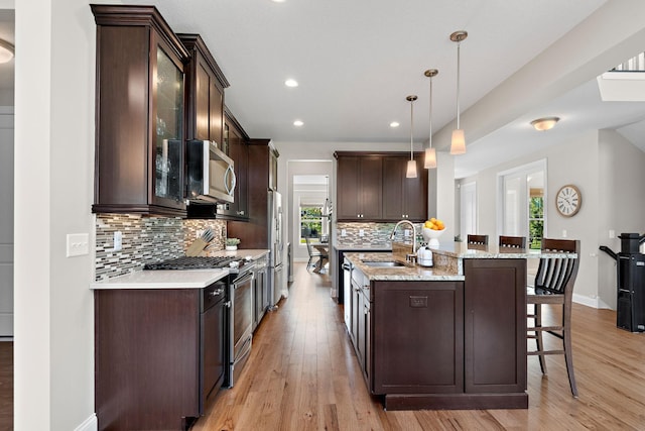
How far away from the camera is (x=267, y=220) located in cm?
465

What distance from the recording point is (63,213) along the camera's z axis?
1691 millimetres

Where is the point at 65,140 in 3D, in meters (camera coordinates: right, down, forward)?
(-1.32, -0.38, 1.69)

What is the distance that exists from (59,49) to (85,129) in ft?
1.29

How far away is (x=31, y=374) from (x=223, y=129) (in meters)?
2.28

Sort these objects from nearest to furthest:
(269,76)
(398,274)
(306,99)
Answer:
(398,274) → (269,76) → (306,99)

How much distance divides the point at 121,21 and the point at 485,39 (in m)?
2.53

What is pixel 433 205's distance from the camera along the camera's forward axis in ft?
17.6

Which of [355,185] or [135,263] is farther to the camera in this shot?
[355,185]

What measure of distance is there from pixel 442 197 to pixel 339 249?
1.85m

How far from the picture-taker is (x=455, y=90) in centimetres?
354

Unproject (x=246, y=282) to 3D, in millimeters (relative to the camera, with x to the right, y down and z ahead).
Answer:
(-679, 594, 2953)

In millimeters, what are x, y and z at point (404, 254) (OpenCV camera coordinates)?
(848, 406, 3416)

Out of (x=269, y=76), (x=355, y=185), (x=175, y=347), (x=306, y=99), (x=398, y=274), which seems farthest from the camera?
(x=355, y=185)

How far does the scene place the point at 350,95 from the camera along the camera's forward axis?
3721 mm

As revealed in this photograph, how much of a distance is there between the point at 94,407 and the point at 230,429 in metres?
0.78

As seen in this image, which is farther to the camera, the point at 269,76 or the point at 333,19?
the point at 269,76

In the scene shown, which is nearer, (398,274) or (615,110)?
(398,274)

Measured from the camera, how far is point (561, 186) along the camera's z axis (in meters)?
5.56

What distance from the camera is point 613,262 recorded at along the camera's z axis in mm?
4859

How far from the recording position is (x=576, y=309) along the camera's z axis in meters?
4.79

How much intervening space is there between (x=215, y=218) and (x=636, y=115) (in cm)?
536

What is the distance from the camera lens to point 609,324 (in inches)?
160
